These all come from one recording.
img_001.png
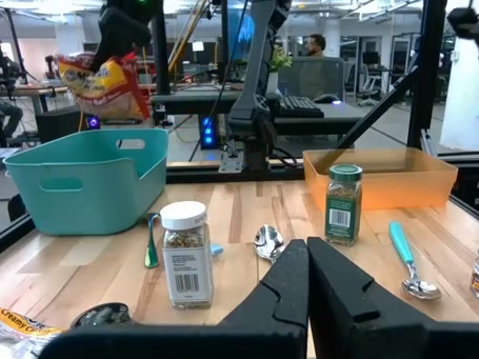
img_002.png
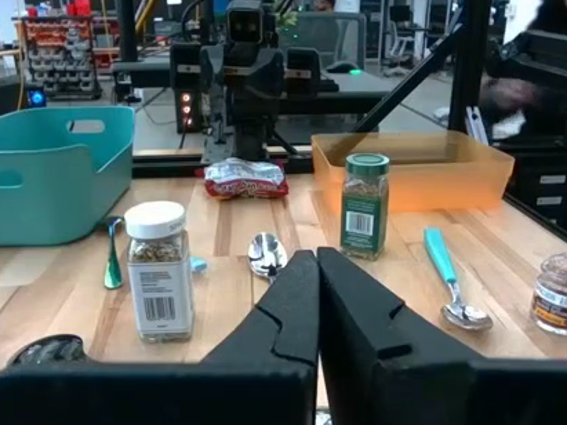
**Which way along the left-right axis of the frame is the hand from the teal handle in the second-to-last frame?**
Left

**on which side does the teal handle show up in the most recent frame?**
Right

